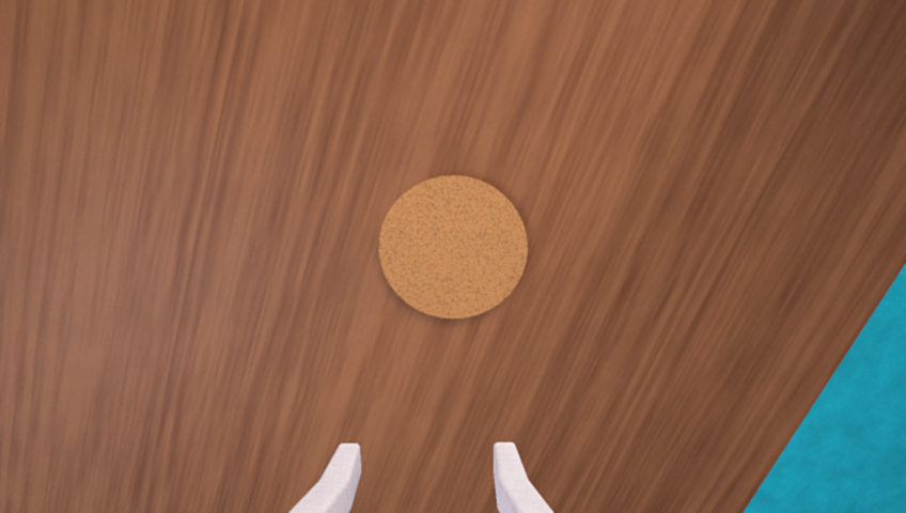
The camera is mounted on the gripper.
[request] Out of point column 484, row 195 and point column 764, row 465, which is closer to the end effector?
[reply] point column 484, row 195
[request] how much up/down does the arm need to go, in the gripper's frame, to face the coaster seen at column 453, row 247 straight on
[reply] 1.3 cm up
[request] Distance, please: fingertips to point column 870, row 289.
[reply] 37.2 cm
